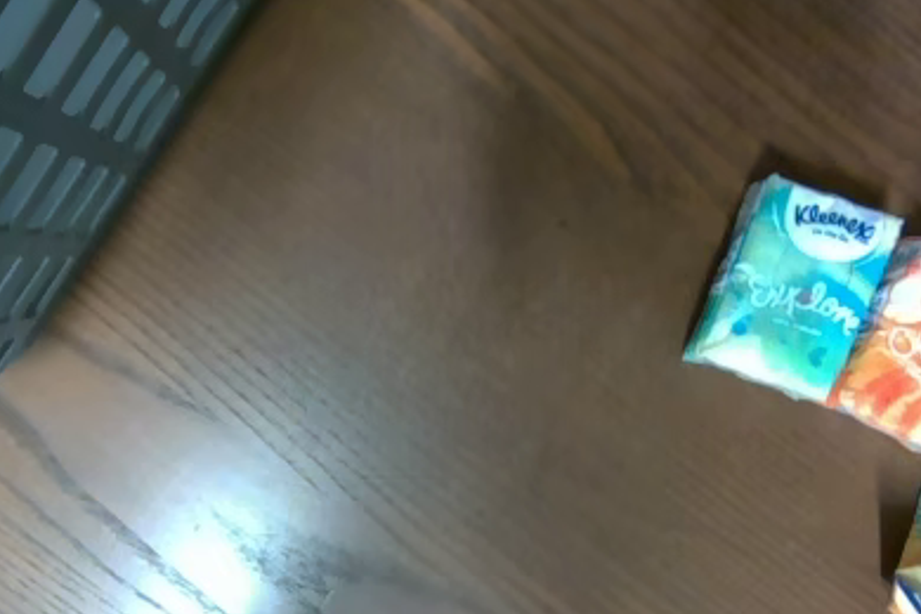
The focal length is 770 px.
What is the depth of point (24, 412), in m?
0.337
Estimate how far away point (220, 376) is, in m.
0.330
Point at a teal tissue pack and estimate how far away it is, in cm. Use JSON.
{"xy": [813, 242], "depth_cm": 28.2}
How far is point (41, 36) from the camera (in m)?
0.181
